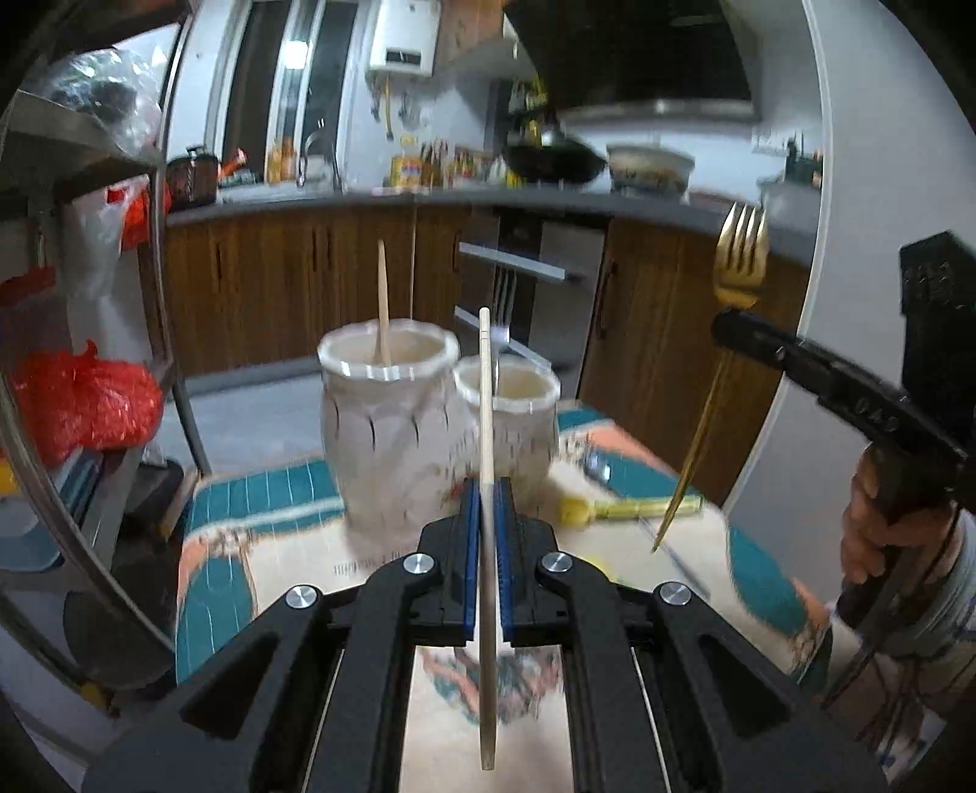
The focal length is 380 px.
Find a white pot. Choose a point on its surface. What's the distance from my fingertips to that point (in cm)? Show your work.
Where the fingertips would meet: pixel (482, 498), depth ≈ 13.1 cm
White pot: pixel (394, 422), depth ≈ 19.6 cm
Ahead = object depth − fingertip depth = 19.6 − 13.1 = 6.5 cm
Right of the fingertips ≈ -4.7 cm
Down from the fingertips ≈ -2.3 cm
Total distance = √(ahead² + right² + down²) = √(6.5² + (-4.7)² + (-2.3)²) = 8.3 cm
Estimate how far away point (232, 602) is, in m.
0.173
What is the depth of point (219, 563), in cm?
19.4
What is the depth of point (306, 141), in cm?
152.7
